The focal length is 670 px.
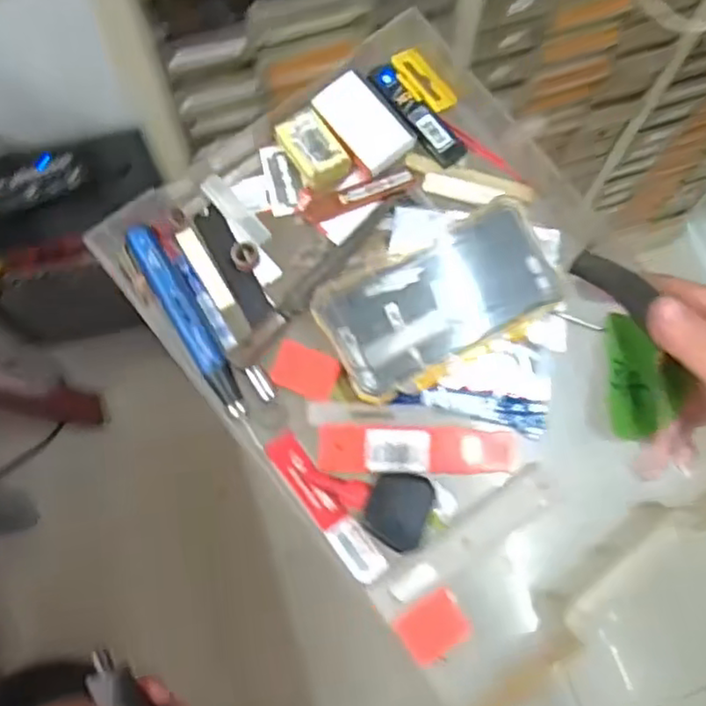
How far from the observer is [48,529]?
1.054m

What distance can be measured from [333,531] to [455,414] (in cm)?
9.3

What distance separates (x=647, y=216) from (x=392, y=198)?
2.585 ft

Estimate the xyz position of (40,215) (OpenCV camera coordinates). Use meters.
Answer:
(-0.447, -0.197, 0.954)

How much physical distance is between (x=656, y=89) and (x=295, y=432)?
23.37 inches

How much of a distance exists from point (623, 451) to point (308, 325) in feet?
0.637

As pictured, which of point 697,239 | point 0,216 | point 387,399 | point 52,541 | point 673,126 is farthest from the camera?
point 697,239

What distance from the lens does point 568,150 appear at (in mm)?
769

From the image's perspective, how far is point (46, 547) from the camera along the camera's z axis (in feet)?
3.433

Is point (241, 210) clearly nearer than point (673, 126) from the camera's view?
Yes

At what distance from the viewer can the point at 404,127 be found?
0.390 meters

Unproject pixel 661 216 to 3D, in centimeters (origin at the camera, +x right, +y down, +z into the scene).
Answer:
(49.6, -21.9, 107.0)

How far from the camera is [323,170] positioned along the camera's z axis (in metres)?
0.381

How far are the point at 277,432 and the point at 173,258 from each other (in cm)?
11.8

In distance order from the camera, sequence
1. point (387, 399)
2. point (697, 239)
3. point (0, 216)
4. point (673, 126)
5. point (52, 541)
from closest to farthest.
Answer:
point (387, 399)
point (673, 126)
point (0, 216)
point (52, 541)
point (697, 239)

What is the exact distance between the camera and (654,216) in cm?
105.8

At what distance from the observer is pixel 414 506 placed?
0.346 m

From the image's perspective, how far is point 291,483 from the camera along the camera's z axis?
0.360 m

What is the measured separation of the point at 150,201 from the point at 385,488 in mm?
204

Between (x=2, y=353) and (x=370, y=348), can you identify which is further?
(x=2, y=353)

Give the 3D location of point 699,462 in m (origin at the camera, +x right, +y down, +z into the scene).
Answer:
(0.200, 0.063, 0.384)

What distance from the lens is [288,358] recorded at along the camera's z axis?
14.57 inches

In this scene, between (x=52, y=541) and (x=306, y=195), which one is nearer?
(x=306, y=195)
